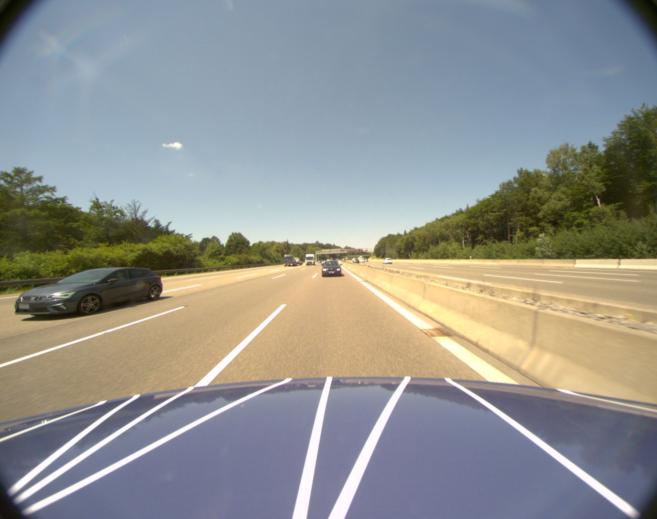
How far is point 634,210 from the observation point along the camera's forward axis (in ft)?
140

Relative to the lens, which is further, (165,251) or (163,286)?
(165,251)

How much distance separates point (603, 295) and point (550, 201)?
52.8m

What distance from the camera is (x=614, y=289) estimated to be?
10.3m

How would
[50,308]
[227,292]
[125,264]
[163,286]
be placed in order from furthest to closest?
[125,264] > [227,292] > [163,286] > [50,308]

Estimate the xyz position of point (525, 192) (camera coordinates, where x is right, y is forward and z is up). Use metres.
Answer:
(44.69, 52.67, 15.74)

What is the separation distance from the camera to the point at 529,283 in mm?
12626

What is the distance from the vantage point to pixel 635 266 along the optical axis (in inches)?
730

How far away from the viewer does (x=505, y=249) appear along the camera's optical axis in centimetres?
5540

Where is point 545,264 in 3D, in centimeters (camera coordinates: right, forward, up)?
(2468, 2640, -28)

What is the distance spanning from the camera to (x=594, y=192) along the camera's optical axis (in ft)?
137

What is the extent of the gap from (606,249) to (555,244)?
7.99m

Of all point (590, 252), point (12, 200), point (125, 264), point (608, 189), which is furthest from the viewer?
point (608, 189)

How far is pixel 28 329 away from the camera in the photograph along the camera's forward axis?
6.23 m

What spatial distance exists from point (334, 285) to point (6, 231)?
53.1 metres

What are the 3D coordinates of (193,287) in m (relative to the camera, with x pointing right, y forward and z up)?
(-9.16, 15.51, -1.69)

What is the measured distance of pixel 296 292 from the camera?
1169cm

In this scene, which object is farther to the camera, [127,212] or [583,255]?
[127,212]

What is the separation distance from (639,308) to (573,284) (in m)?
6.25

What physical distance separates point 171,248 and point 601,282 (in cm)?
4424

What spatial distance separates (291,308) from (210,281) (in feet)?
48.8

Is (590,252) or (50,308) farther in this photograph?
(590,252)

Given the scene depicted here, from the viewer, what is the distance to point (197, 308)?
847 centimetres
